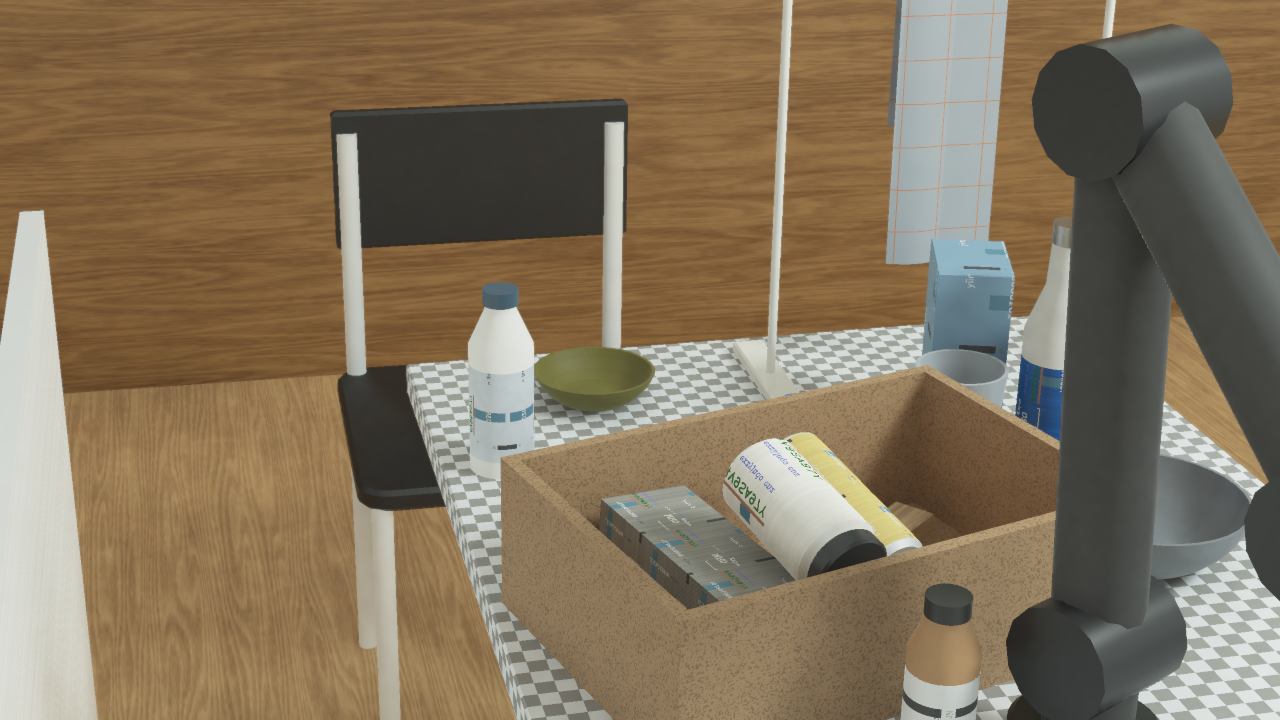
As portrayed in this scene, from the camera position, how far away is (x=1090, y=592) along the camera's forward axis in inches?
46.71

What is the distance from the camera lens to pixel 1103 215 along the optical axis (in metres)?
1.108

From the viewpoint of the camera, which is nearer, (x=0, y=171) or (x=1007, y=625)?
(x=1007, y=625)

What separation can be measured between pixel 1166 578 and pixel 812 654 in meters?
0.368

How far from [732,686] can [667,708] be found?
4.3cm

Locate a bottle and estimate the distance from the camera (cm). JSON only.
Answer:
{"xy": [943, 659], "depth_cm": 120.7}

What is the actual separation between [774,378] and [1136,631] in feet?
2.164

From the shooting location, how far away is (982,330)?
164.2 centimetres

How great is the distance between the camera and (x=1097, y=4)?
13.258 feet

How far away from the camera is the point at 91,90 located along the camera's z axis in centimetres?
366.7

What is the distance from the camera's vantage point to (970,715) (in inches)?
48.37

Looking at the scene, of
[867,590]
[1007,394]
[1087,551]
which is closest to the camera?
[1087,551]

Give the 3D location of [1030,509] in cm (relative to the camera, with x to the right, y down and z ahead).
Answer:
(29.5, 11.3, 146.9)

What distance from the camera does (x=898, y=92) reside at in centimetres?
173.9

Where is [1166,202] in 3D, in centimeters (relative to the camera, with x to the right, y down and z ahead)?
(28.5, -8.5, 105.4)

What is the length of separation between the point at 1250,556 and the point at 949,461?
1.830 feet

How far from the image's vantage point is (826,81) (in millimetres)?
3978

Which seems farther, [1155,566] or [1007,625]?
[1155,566]
